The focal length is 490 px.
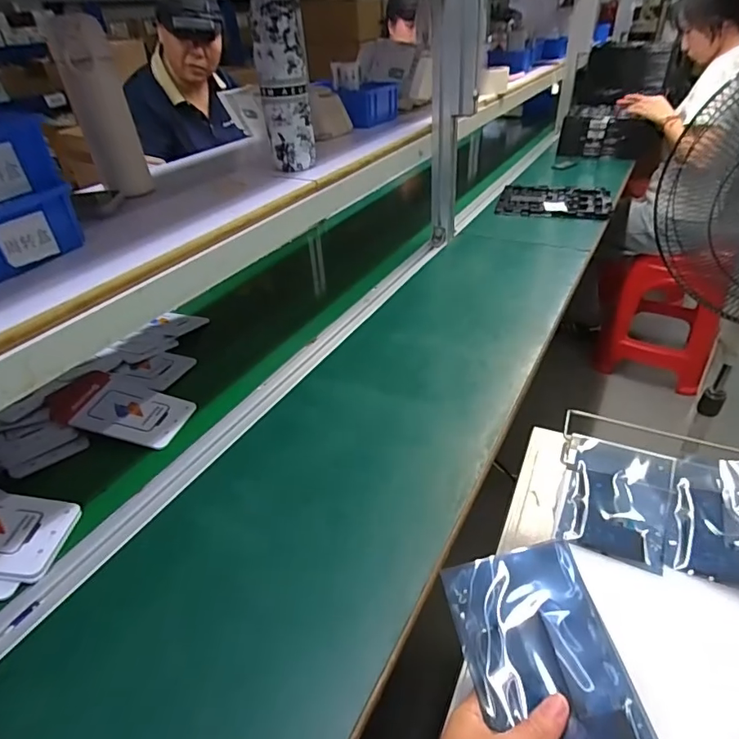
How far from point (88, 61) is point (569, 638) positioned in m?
0.749

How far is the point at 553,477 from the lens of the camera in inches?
22.04

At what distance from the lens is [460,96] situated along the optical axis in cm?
91.6

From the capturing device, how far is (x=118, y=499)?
535 millimetres

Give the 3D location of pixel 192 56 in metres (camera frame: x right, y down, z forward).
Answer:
(-0.440, -0.774, 1.282)

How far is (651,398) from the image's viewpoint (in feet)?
5.512

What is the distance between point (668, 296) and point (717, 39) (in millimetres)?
751

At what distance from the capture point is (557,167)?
150.2cm

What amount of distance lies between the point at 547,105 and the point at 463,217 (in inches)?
54.47

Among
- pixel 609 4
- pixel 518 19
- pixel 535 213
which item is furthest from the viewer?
pixel 609 4

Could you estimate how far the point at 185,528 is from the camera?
1.550 ft

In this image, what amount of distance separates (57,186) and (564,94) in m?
1.813

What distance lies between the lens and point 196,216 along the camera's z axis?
0.673 meters

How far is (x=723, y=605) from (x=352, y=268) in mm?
1211

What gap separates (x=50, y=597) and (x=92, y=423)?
22.3 cm

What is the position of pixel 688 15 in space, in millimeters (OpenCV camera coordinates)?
(850, -935, 1342)

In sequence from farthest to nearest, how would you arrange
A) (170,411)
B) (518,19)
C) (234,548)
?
(518,19)
(170,411)
(234,548)

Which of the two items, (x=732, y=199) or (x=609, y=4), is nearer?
(x=732, y=199)

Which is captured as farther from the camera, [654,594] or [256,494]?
[256,494]

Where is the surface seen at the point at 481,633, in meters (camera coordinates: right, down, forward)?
(0.080, 0.188, 0.333)

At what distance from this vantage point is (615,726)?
0.942 ft

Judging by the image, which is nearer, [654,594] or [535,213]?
[654,594]

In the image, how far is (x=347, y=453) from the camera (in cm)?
56.2
